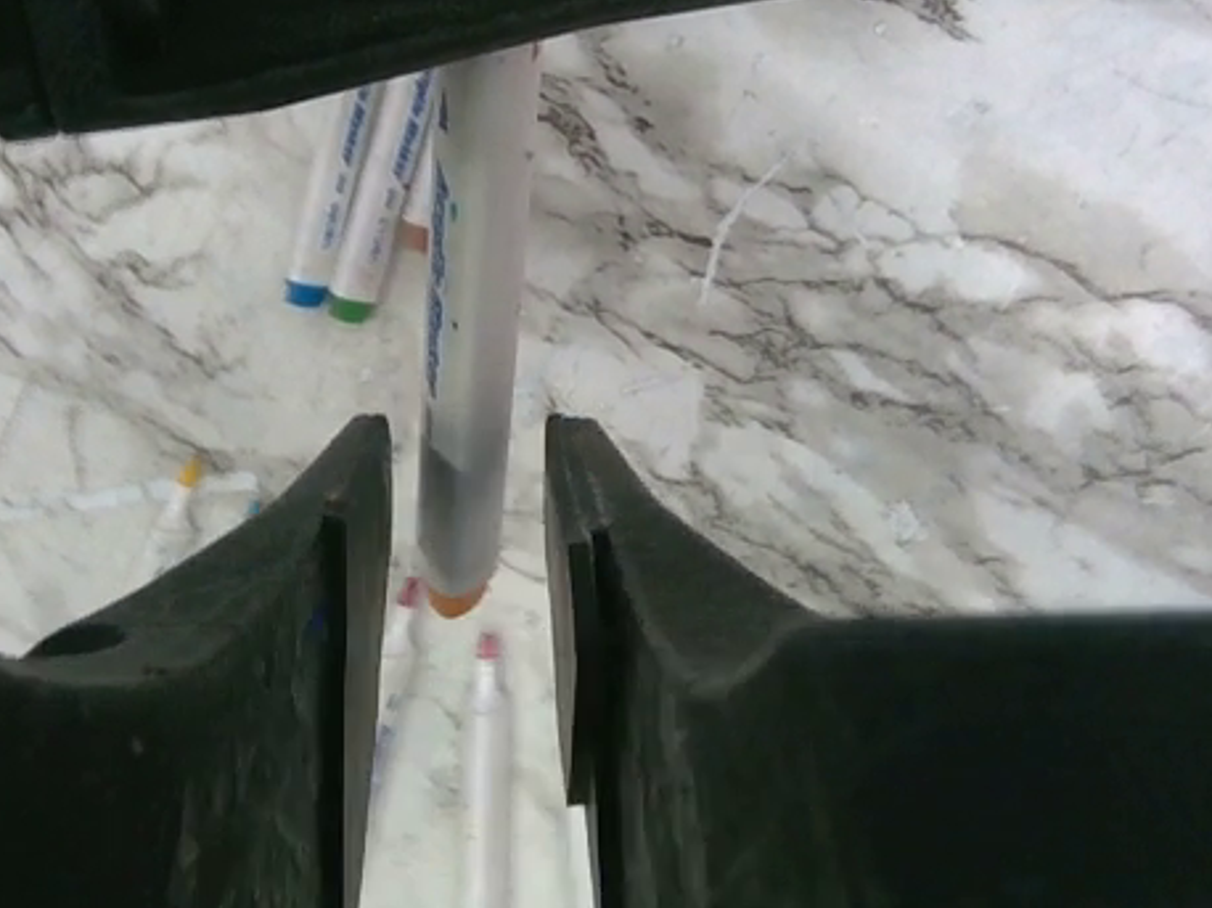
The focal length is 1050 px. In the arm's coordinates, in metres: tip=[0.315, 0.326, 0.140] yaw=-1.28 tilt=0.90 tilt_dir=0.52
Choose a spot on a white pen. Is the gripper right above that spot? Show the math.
White pen: pixel (493, 792)
Where the gripper would land: (470, 434)
Error right in the picture ≈ -0.033 m (measured in the arm's xy plane; from this camera angle, the point appears right of the landing spot)
Error up in the picture ≈ -0.113 m
Picture right, in the arm's axes = (cos(yaw), sin(yaw)) = (cos(-1.28), sin(-1.28)) = (0.287, -0.958)
Picture up, in the arm's axes = (-sin(yaw), cos(yaw)) = (0.958, 0.287)
Move = error right × picture right + error up × picture up = -0.033 × (0.287, -0.958) + (-0.113) × (0.958, 0.287) = (-0.118, -0.001) m
Goal = tip + move = (0.315, 0.326) + (-0.118, -0.001) = (0.197, 0.325) m
Length of the move = √((-0.118)² + (-0.001)²) = 0.118 m
Lined up (within 0.02 m)? 0.118 ≥ 0.02, so no
